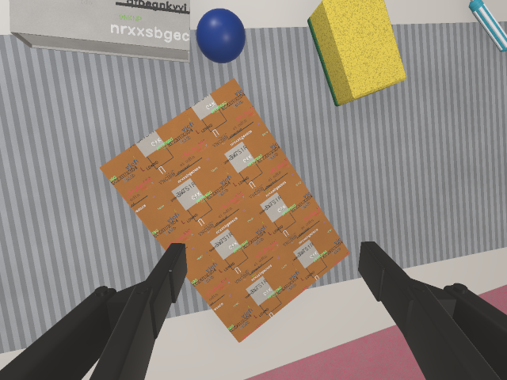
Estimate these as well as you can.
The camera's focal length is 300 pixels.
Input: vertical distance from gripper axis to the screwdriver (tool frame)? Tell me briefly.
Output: Estimate: 16.0 centimeters up.
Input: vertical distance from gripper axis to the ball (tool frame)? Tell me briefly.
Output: Estimate: 12.9 centimeters up.
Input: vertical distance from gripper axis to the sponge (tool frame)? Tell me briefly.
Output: Estimate: 12.4 centimeters up.
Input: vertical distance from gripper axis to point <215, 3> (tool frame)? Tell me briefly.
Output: Estimate: 16.6 centimeters up.
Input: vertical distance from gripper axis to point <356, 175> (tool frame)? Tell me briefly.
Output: Estimate: 0.2 centimeters up.
